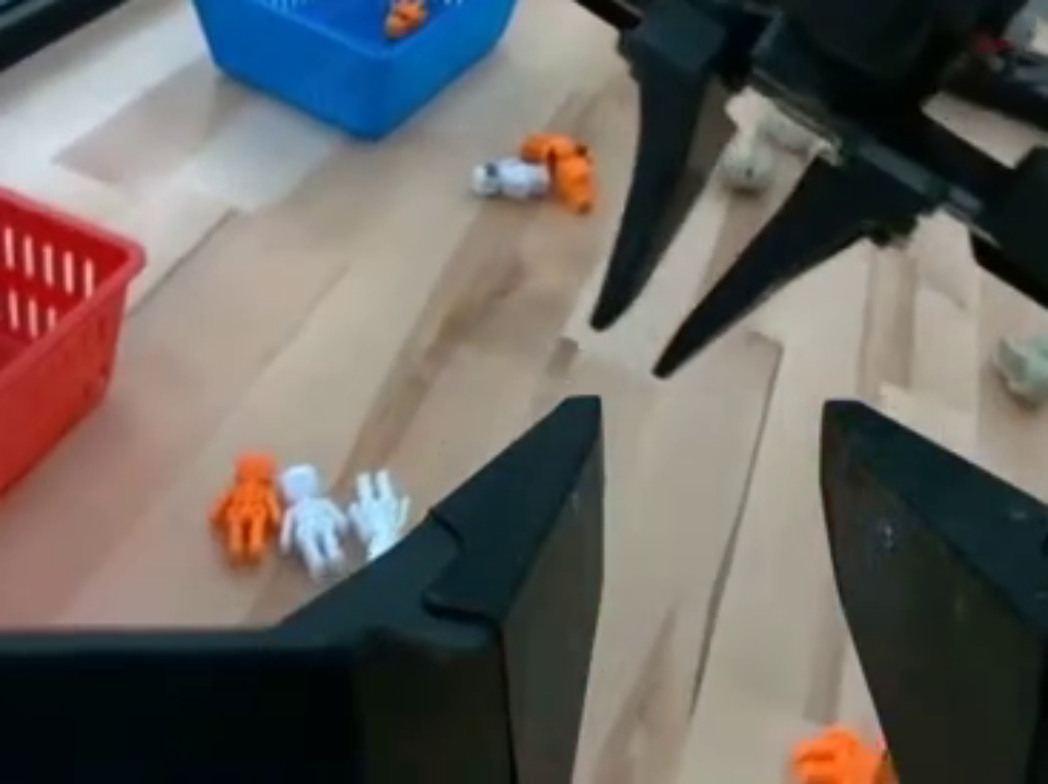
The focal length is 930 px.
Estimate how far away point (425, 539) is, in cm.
7.1
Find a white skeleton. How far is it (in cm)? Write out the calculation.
Pixel: (316, 522)
Endpoints: (312, 467), (316, 575)
Apparent span = √((316 - 312)² + (575 - 467)²) = 108 px
Real span ≈ 3.4 cm
Distance from the camera = focal length · real span / apparent span = 930 · 3.4 / 108 = 29.3 cm
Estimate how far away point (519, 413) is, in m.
0.339
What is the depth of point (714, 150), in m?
0.262
